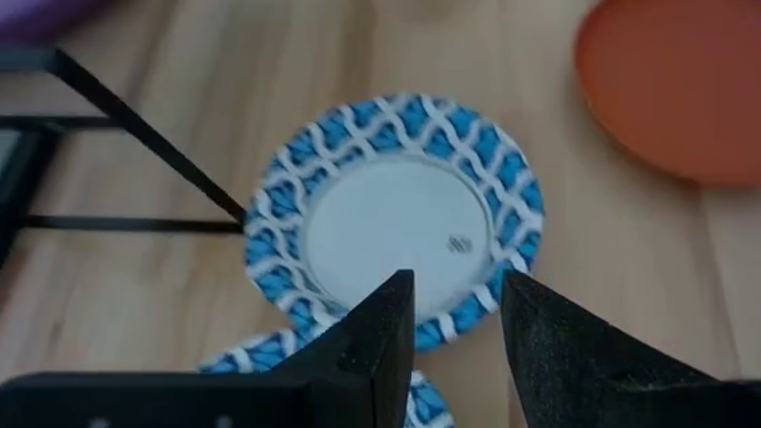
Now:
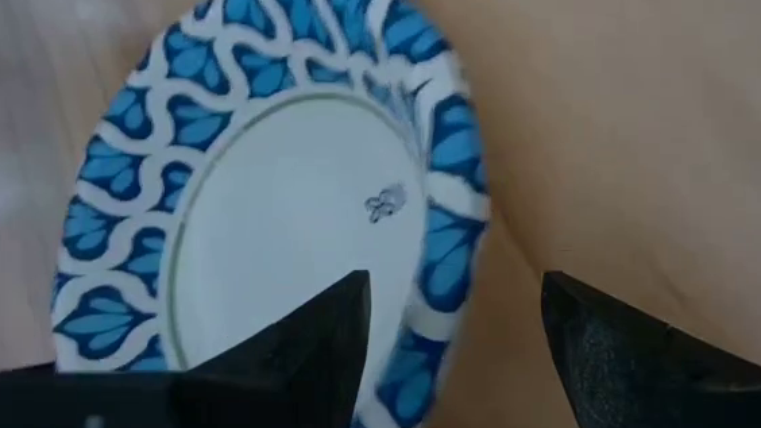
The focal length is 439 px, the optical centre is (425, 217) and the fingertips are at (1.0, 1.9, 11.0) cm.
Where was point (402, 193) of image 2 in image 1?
[470, 246]
